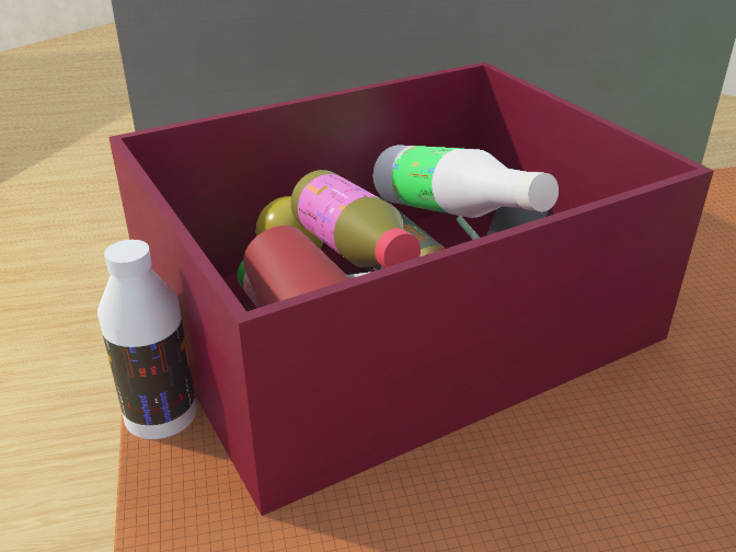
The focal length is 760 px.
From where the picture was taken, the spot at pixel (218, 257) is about 76.1 cm away.
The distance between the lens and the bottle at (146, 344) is 54.3 cm.
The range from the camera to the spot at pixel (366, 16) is 113.8 cm.
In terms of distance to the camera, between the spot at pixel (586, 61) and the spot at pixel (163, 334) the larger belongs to the spot at pixel (586, 61).
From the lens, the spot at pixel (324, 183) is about 60.8 cm away.
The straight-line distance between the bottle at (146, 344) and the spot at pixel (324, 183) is 18.6 cm.
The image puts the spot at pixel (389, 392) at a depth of 53.6 cm.
